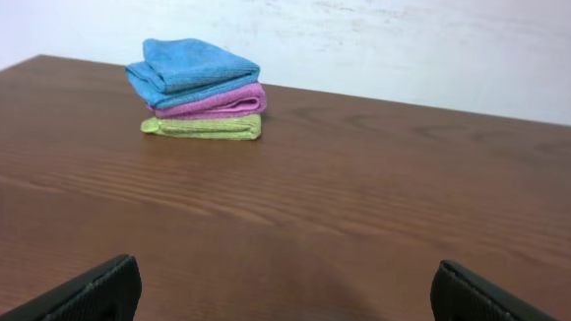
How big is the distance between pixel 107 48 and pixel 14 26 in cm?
19.4

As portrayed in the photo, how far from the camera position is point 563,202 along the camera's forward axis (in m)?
0.394

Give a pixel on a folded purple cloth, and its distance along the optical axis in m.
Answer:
(218, 101), 0.425 m

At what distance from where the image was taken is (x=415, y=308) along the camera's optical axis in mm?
259

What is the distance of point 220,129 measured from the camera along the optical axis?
0.423 metres

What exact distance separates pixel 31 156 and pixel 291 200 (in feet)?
1.024

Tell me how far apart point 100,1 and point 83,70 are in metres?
0.136

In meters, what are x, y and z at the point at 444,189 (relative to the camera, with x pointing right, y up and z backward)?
(0.195, -0.036, -0.391)

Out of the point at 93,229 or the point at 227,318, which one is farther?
the point at 93,229

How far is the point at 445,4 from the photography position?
53.5cm

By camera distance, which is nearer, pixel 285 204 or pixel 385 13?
pixel 285 204

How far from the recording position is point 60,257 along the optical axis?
268 millimetres

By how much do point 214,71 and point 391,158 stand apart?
0.264m

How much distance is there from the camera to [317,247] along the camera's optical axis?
30.2cm

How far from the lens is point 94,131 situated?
424mm

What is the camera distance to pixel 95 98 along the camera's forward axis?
0.499 m

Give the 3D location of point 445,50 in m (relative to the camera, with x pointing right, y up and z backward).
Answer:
(0.288, 0.197, -0.572)

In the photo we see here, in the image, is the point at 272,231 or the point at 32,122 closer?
the point at 272,231
